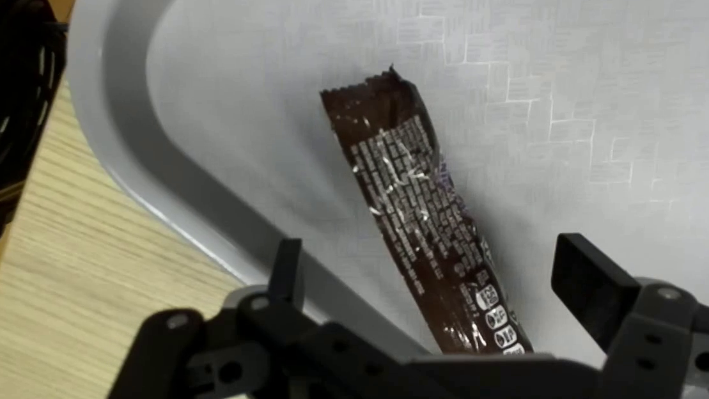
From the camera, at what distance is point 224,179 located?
175 millimetres

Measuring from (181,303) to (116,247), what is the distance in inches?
1.35

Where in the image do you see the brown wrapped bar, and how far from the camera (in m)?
(413,220), 0.155 m

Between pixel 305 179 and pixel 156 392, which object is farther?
pixel 305 179

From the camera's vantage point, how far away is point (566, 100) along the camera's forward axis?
0.576 ft

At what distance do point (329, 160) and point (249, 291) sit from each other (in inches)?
2.77

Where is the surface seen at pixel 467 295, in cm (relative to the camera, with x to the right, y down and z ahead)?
(3.9, 3.3, 16.3)

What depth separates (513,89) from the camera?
0.174 meters

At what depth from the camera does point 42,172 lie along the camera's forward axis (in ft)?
0.575

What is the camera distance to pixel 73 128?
0.172 meters

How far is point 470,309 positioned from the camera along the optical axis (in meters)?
0.164

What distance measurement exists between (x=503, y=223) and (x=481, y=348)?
0.050m

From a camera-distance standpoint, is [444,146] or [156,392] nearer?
[156,392]

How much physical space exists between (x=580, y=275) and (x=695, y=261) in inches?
3.51

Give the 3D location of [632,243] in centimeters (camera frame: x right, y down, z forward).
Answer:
(11.2, 1.8, 19.2)

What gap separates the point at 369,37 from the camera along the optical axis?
166 millimetres

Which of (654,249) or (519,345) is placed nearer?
(519,345)

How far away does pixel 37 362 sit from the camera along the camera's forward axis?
19.5 centimetres
